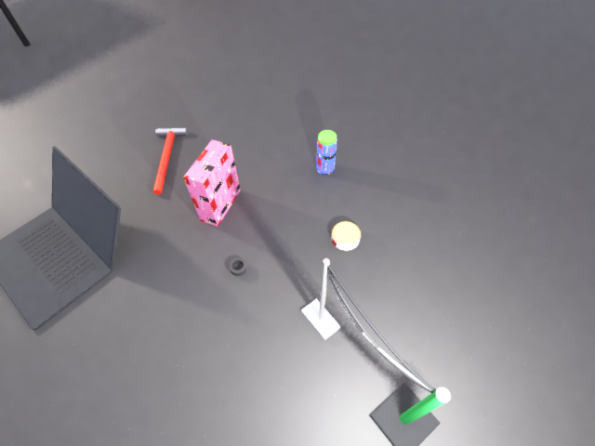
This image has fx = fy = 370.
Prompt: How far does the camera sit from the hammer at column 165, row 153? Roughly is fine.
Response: 129 centimetres

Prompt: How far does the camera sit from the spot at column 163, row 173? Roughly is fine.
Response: 124 centimetres

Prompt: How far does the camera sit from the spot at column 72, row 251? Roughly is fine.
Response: 108 centimetres

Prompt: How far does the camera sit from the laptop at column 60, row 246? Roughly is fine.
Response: 109 centimetres

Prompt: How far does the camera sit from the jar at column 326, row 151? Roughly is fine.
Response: 116 centimetres

